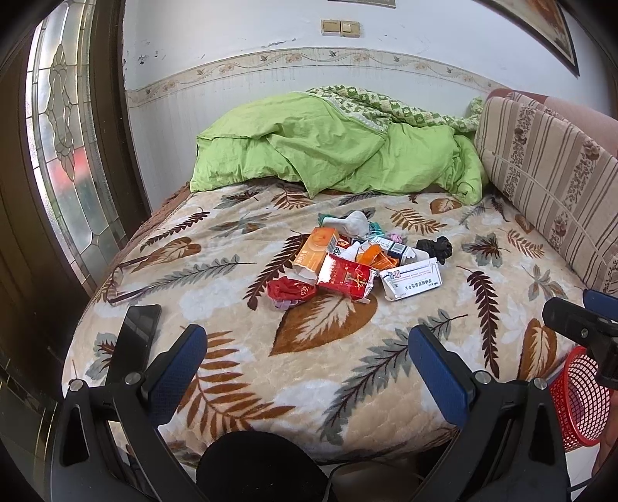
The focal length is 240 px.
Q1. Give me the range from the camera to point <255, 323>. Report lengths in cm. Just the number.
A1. 32.2

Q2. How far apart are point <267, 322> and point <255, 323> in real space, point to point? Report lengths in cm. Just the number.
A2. 1.7

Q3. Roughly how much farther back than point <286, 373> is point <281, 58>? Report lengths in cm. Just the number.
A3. 49.1

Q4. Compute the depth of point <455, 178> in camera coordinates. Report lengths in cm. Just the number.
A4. 73.3

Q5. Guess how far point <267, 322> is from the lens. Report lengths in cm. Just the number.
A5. 32.4

